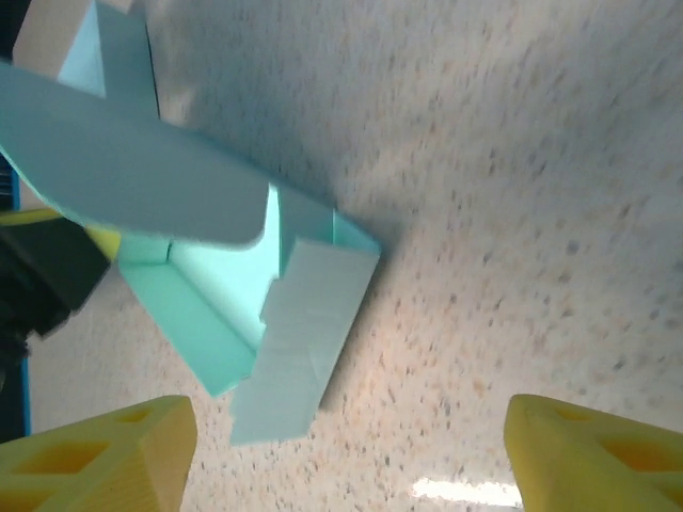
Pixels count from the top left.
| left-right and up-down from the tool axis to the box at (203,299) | 96 mm left and 74 mm down |
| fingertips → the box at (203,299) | 209 mm |
